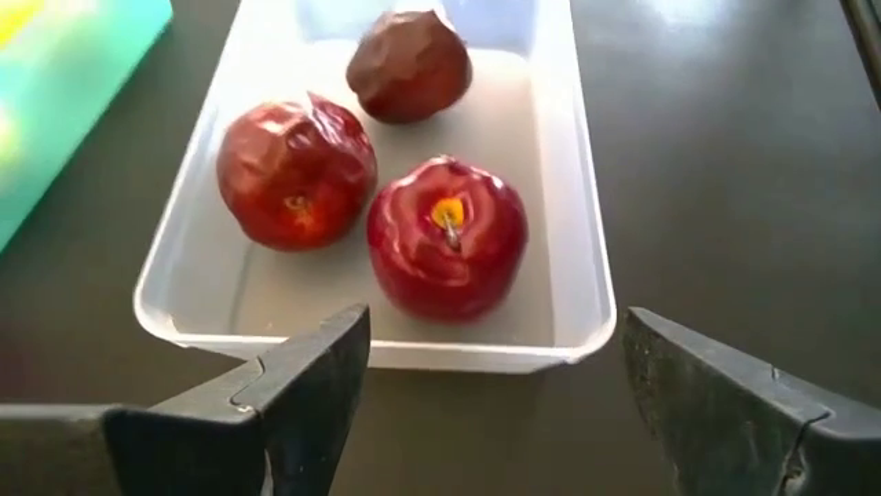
Would a 50 mm advance of the TCP along its approach vector fall short of the tray at column 230, row 295?
A) No
B) Yes
B)

whats the distance to the dark red apple at column 448, row 232 from the gripper fingers
A) 42 mm
B) 72 mm
B)

how should the end effector move to reach the teal basket at column 72, row 55, relative to itself
A) left by 231 mm; down by 76 mm; forward by 187 mm
B) right by 231 mm; down by 76 mm; forward by 187 mm
C) right by 231 mm; up by 76 mm; forward by 187 mm
D) left by 231 mm; up by 76 mm; forward by 187 mm
D)

Is the tray at column 230, row 295 right of the gripper or left of it?
A) left
B) right
A)

